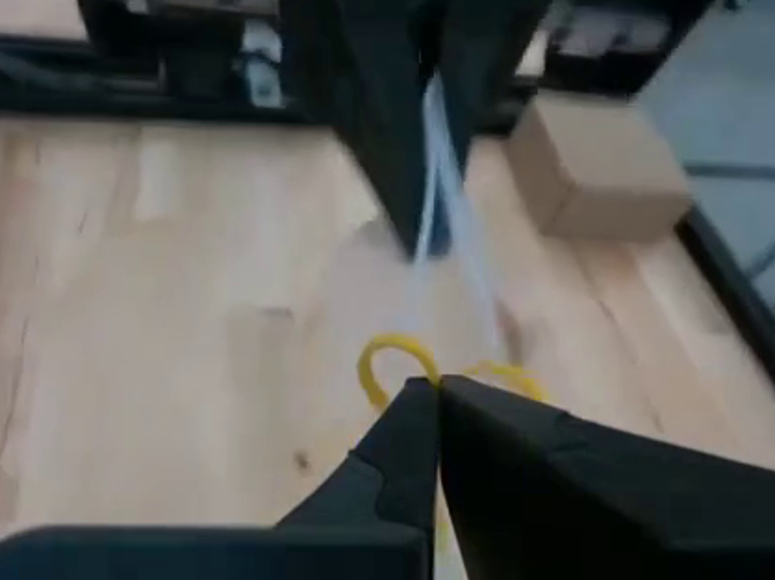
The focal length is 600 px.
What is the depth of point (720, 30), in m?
2.63
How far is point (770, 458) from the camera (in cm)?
36.7
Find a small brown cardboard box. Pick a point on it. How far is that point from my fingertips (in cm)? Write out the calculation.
Where the fingertips would meet: at (435, 398), depth ≈ 10.9 cm
Small brown cardboard box: at (594, 165), depth ≈ 43.1 cm
Ahead = object depth − fingertip depth = 43.1 − 10.9 = 32.2 cm
Right of the fingertips ≈ 14.5 cm
Down from the fingertips ≈ -11.2 cm
Total distance = √(ahead² + right² + down²) = √(32.2² + 14.5² + (-11.2)²) = 37.0 cm
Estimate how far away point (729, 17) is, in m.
2.75
